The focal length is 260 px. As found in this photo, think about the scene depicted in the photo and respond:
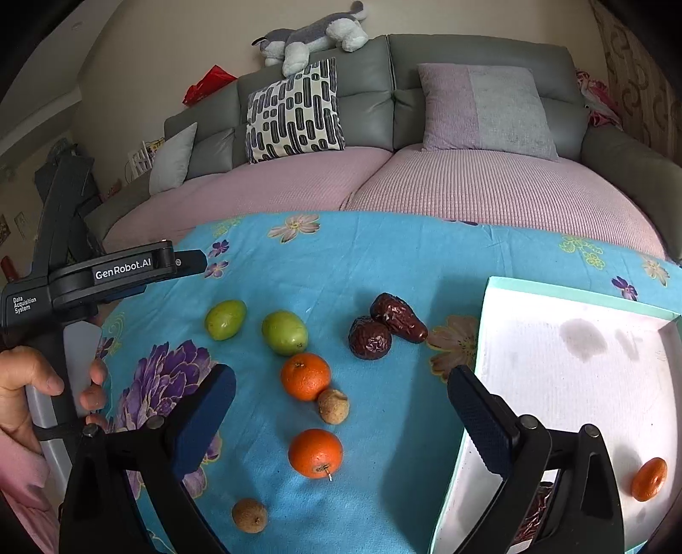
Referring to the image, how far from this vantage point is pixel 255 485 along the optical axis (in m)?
0.145

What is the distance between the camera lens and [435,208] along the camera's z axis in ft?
1.284

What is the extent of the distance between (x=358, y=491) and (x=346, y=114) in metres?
1.013

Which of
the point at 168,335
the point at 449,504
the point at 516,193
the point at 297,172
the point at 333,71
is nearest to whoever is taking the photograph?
the point at 449,504

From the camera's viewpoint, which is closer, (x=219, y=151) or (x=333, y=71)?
(x=333, y=71)

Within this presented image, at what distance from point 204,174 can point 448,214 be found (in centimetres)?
127.3

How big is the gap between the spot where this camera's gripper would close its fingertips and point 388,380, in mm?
81

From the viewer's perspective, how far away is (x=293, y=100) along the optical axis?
71.5 centimetres

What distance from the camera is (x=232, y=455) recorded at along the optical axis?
16.5cm

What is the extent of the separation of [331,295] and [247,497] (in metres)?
0.209

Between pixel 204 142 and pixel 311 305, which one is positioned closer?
pixel 311 305

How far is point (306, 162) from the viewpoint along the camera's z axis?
2.303 feet

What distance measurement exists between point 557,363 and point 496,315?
7.6 cm

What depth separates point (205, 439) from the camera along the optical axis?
7.1 cm

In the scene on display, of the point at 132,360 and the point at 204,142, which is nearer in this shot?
the point at 132,360

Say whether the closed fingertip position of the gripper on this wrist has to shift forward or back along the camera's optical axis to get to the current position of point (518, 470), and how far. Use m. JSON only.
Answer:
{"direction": "back", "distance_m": 0.085}

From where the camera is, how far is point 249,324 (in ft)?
0.889

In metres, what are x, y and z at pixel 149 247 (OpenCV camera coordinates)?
(-0.111, -0.027, 0.121)

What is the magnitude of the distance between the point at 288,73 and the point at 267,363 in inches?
43.77

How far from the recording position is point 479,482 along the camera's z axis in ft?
0.386

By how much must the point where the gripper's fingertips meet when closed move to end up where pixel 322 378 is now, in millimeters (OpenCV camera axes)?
(-14, 26, 58)

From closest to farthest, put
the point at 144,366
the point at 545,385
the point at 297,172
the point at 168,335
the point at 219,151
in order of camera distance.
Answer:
the point at 545,385
the point at 144,366
the point at 168,335
the point at 297,172
the point at 219,151

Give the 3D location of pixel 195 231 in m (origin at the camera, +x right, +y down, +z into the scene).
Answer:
(-0.312, -0.134, 0.495)

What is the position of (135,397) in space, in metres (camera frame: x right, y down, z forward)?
(-0.233, 0.118, 0.213)

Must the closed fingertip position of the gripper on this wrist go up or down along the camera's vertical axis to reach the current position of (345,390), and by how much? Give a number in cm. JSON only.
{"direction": "down", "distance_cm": 4.0}

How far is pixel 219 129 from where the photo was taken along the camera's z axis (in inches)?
42.53

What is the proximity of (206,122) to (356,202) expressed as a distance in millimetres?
1232
